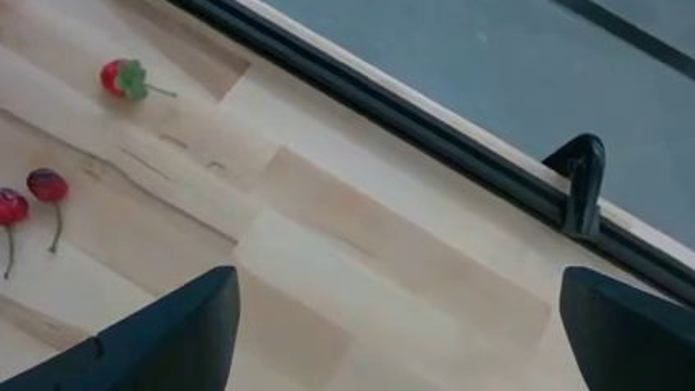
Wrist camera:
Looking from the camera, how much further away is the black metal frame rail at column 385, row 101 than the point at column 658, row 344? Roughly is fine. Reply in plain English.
The gap is 31 centimeters.

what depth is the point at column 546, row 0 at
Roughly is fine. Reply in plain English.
That's 157 centimeters.

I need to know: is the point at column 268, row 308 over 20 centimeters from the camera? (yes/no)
yes

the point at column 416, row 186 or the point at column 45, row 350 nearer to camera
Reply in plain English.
the point at column 45, row 350

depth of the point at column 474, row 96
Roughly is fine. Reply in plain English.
I'd estimate 141 centimeters.

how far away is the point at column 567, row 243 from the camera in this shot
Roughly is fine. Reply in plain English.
Somewhere near 39 centimeters.

